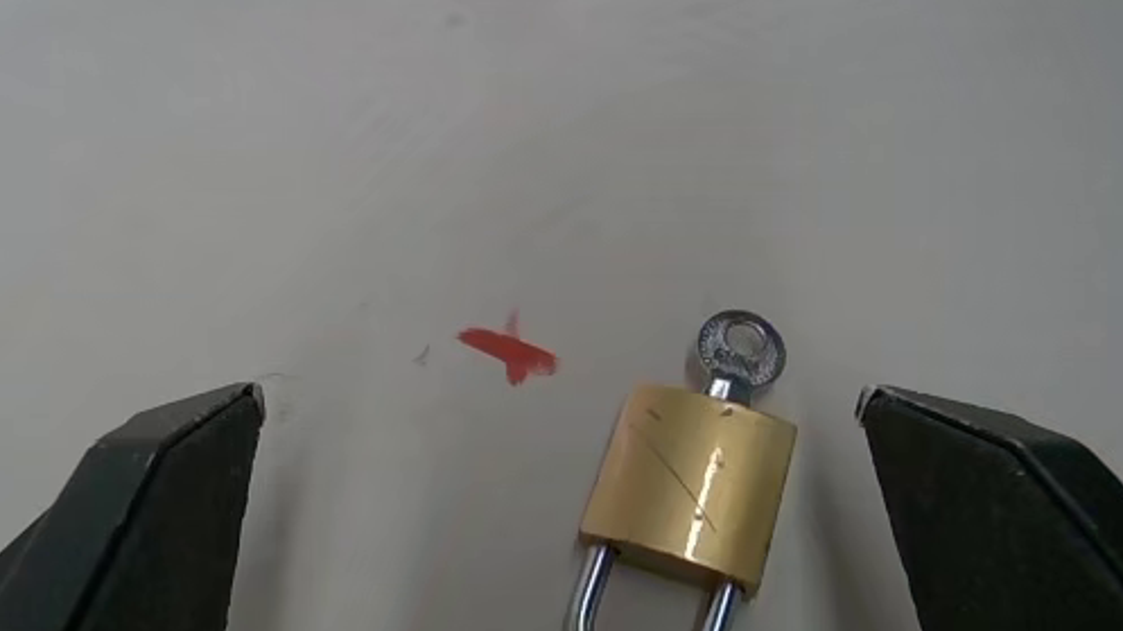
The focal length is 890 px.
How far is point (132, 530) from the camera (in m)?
0.07
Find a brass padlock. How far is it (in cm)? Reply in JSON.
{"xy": [688, 494], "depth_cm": 10.7}
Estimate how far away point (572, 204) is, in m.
0.14
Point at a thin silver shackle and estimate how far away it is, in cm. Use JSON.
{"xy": [742, 347], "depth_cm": 12.0}
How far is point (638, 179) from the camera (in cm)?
13.6
